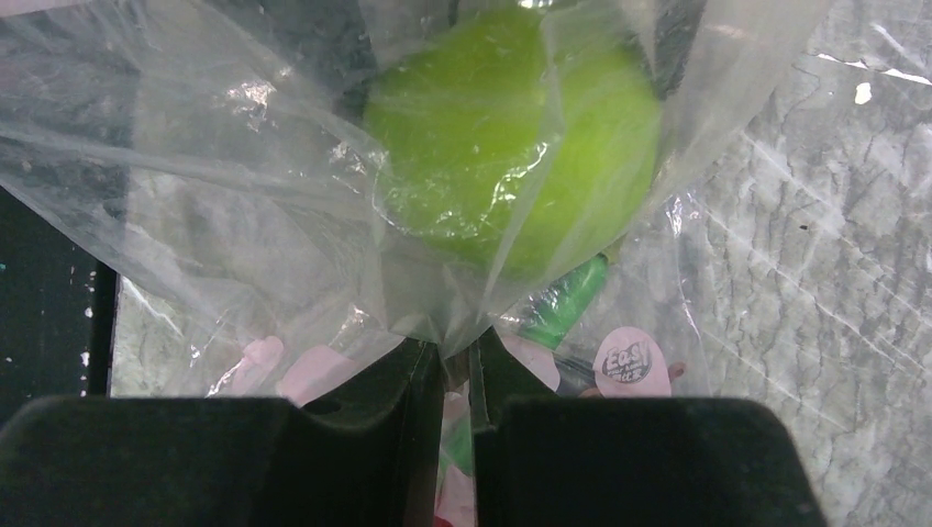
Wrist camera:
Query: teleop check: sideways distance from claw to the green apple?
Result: 0.017 m right
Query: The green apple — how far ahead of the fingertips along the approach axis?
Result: 0.040 m
